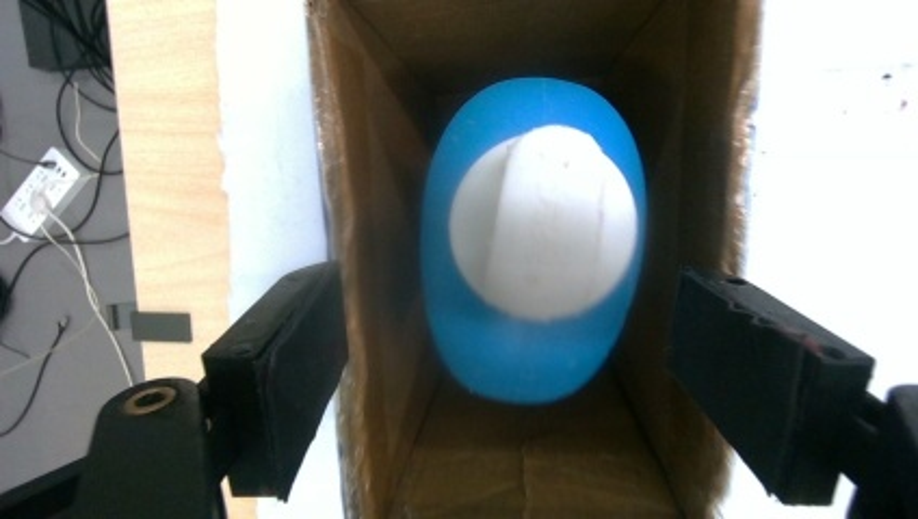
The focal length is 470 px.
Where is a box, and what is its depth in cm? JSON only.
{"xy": [587, 46], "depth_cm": 18.6}
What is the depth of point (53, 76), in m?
1.021
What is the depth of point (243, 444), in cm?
6.9
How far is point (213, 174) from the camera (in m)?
0.313
